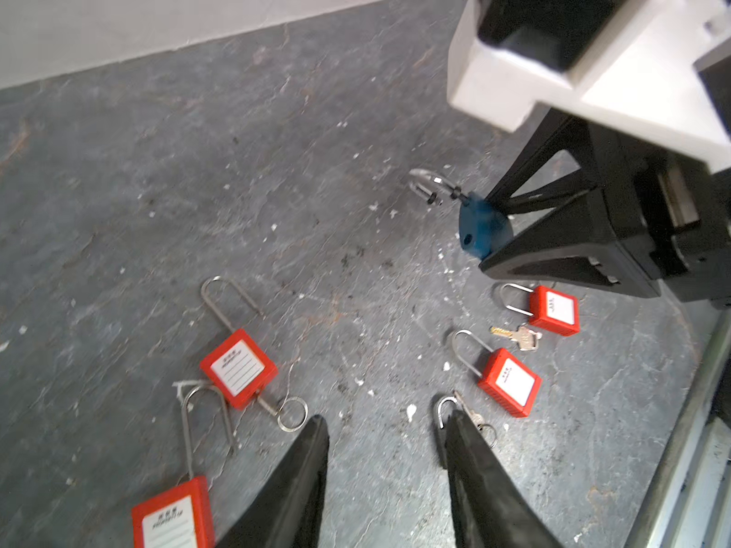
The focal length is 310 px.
Input: Would turning the camera right reduce the error in centring the key seen at 527,337?
Output: yes
Input: If the gripper sweeps from the far left of the camera view to the far right, does it pass the red lock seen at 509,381 after or before passing its current position?
Output: after
